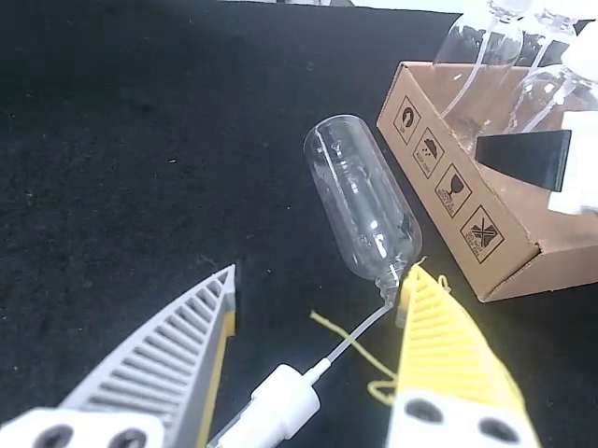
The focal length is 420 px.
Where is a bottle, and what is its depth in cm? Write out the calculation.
Pixel: (377, 231)
Edges: (331, 225), (400, 190)
Span in the image = √((400 - 331)² + (225 - 190)²) = 77 px
Actual span ≈ 4.1 cm
Distance from the camera = focal length · actual span / span in the image = 420 · 4.1 / 77 = 22.4 cm
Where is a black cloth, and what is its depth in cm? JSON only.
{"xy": [156, 117], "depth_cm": 26.8}
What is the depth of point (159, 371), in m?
0.087
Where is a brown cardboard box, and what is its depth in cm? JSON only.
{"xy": [514, 247], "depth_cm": 20.5}
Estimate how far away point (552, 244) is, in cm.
19.3
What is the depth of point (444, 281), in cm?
23.2
